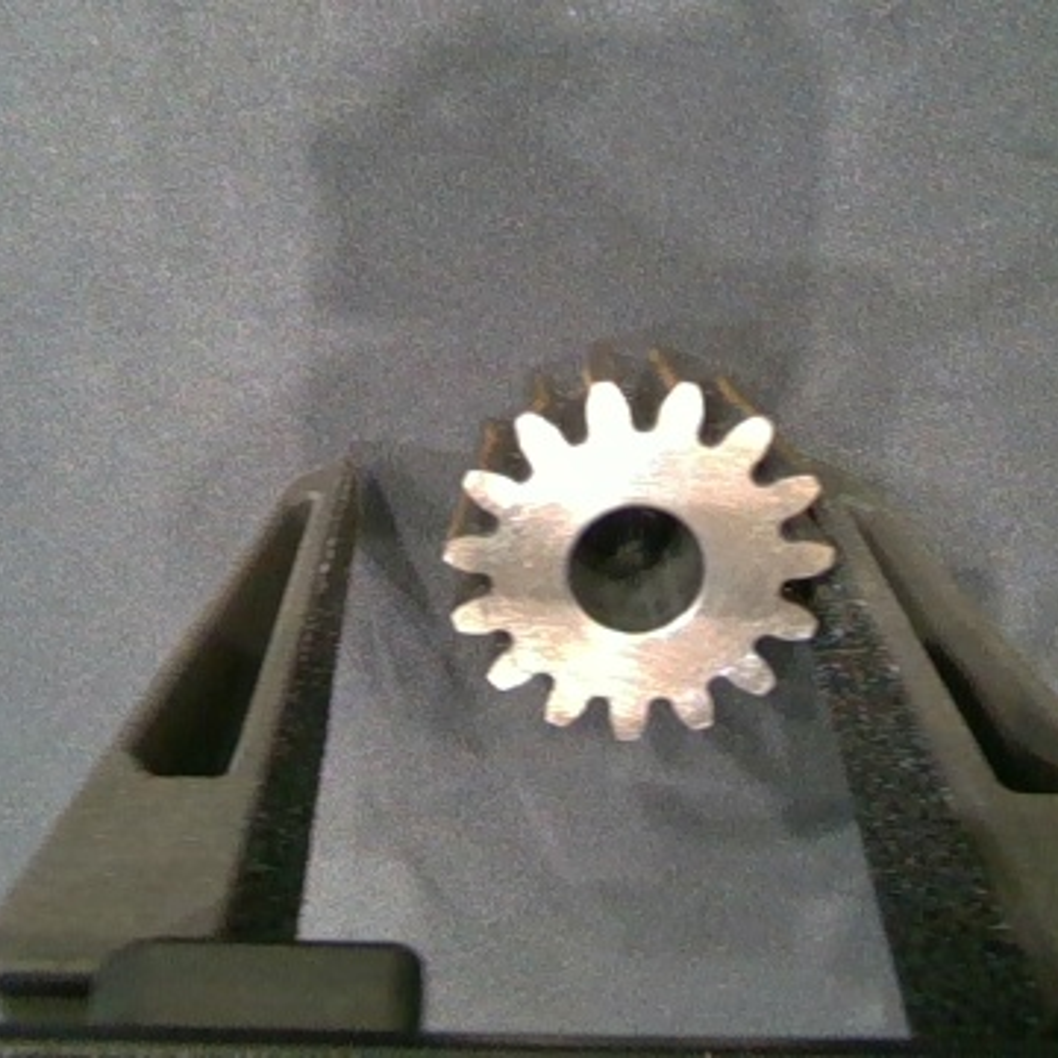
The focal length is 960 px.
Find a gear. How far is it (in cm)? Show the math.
Position in the image: (636, 559)
Endpoints: (616, 386), (658, 698)
Apparent span = √((658 − 616)² + (698 − 386)²) = 315 px
True span ≈ 3.8 cm
Depth = focal length × true span / apparent span = 960 × 3.8 / 315 = 11.6 cm
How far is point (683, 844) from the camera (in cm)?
14.3
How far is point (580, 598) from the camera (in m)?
0.113
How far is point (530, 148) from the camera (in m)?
0.111
